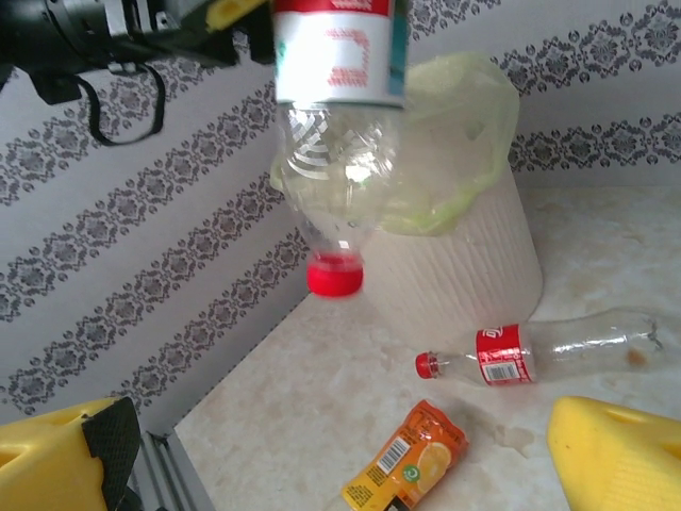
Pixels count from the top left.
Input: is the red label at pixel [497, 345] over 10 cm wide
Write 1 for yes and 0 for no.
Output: 0
